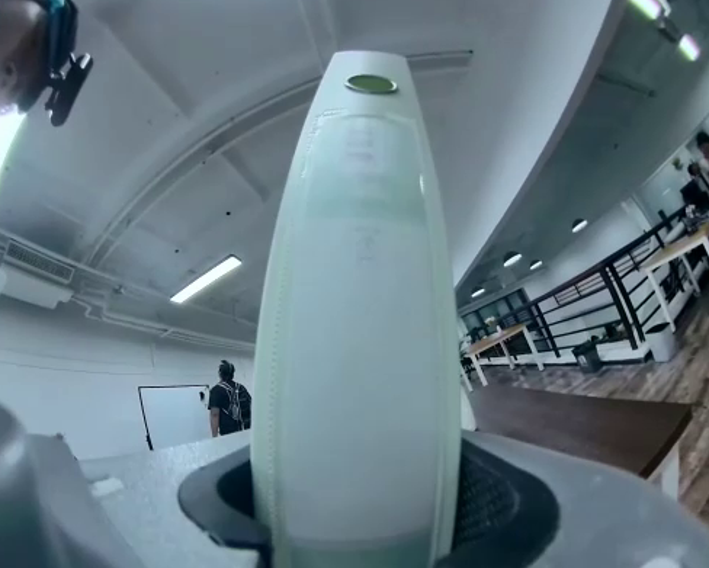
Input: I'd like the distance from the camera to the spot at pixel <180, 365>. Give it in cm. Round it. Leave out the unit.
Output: 350
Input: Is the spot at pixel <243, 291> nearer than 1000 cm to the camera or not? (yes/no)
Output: Yes.
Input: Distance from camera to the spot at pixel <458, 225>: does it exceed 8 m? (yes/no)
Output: No.
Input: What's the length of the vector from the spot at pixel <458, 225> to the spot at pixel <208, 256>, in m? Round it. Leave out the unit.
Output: 4.52
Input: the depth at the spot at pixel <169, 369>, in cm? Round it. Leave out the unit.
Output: 322
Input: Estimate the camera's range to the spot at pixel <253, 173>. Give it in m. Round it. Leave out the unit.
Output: 2.63
